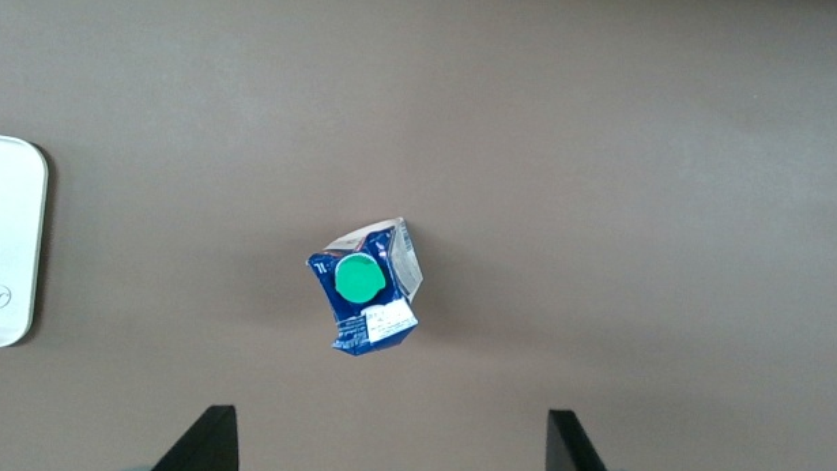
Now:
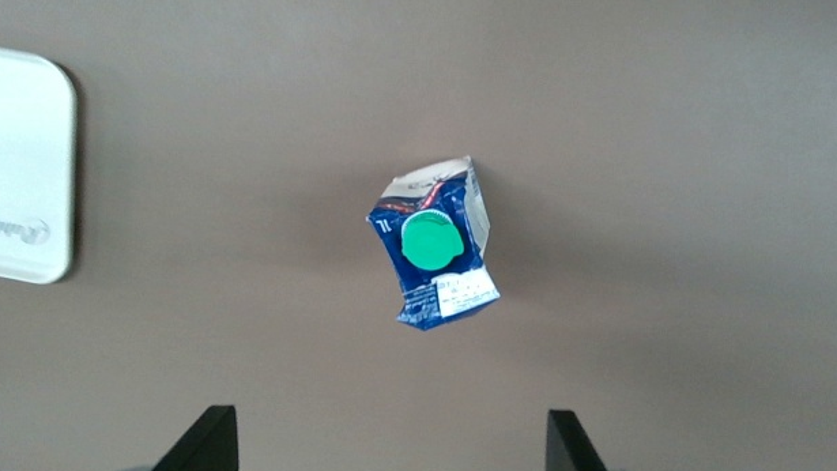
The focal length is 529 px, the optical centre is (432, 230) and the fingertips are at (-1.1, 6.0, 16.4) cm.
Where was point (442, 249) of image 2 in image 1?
[368, 284]
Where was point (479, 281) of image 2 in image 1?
[400, 310]
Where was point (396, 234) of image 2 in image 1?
[331, 274]
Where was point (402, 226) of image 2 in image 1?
[335, 267]
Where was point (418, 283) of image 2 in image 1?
[350, 315]
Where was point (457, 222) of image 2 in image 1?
[380, 262]
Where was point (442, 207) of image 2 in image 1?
[368, 251]
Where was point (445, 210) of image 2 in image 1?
[370, 253]
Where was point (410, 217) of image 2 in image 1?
[342, 259]
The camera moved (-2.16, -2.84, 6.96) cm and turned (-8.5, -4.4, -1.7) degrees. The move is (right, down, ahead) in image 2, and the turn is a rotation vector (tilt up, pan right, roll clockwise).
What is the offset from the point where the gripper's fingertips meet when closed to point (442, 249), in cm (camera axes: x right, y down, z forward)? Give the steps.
Match in image 1: (368, 284)
Lens distortion: small
With the camera's turn undone = (368, 284) rotated by (8.5, 4.4, 1.7) degrees = (409, 204)
Parallax in y = 204 − 249 = -45 px
Pixels from centre = 204 − 230 = -26 px
Depth = (focal length × move down − pixels from centre × move ahead) ÷ parallax = (529 × (-2.84) − (-26) × 6.96) ÷ (-45) = (-1502.36 − (-180.96)) ÷ (-45) = -1321.4 ÷ (-45) = 29.4 cm
Right of the camera = (x − centre x) × depth ÷ focal length = (442 − 432) × 29.4 ÷ 529 = 0.6 cm
Down from the camera = (y − centre y) × depth ÷ focal length = (249 − 230) × 29.4 ÷ 529 = 1.1 cm
Offset = (right, down, depth) − fingertips = (0.6, 1.1, 29.4) − (-1.1, 6.0, 16.4) = (1.7, -4.9, 13.0) cm
Would the fingertips close on that exact spot? no
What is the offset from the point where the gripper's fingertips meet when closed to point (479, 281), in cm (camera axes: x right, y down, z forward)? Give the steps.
Match in image 1: (400, 310)
Lens distortion: small
With the camera's turn undone = (400, 310) rotated by (8.5, 4.4, 1.7) degrees = (440, 230)
Parallax in y = 230 − 281 = -51 px
Pixels from centre = 230 − 230 = 0 px
Depth = (focal length × move down − pixels from centre × move ahead) ÷ parallax = (529 × (-2.84) − 0 × 6.96) ÷ (-51) = (-1502.36 − 0) ÷ (-51) = -1502.36 ÷ (-51) = 29.5 cm
Right of the camera = (x − centre x) × depth ÷ focal length = (479 − 432) × 29.5 ÷ 529 = 2.6 cm
Down from the camera = (y − centre y) × depth ÷ focal length = (281 − 230) × 29.5 ÷ 529 = 2.8 cm
Offset = (right, down, depth) − fingertips = (2.6, 2.8, 29.5) − (-1.1, 6.0, 16.4) = (3.7, -3.2, 13.1) cm
Would the fingertips close on that exact spot? no
